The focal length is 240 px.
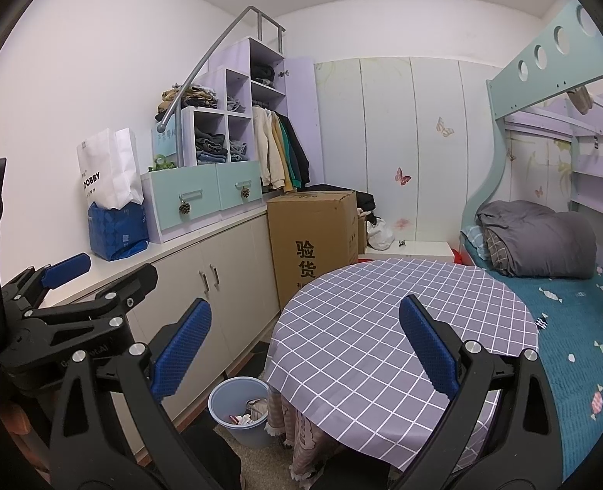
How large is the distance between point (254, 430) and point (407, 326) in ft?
2.722

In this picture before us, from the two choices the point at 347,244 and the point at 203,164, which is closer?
the point at 203,164

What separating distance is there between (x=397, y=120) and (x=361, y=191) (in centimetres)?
60.9

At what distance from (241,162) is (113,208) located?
0.740 meters

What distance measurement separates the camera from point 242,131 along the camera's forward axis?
1329 mm

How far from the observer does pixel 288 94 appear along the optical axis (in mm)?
1601

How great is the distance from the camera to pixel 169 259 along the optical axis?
77.4 centimetres

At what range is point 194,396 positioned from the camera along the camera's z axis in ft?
2.783

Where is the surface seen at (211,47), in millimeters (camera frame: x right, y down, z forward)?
(-498, -1061, 892)

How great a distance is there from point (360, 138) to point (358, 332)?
1.565 m

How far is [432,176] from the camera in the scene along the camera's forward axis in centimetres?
149.2

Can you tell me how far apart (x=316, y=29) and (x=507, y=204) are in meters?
2.028

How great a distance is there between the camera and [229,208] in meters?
1.185

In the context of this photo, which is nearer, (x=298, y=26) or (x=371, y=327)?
(x=371, y=327)

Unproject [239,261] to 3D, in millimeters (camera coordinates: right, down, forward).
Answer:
(-306, 81, 1155)

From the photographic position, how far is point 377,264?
2.209ft

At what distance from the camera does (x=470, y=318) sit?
37.5 centimetres

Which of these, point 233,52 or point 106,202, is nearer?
point 106,202

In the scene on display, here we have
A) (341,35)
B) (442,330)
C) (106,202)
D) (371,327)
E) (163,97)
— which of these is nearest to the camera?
(442,330)

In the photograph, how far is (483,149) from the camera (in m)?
1.243

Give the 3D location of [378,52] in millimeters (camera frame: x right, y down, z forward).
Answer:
(585, -1453, 1295)

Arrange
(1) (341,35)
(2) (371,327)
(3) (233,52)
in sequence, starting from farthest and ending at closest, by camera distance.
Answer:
1. (1) (341,35)
2. (3) (233,52)
3. (2) (371,327)

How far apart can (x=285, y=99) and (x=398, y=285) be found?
1684 mm
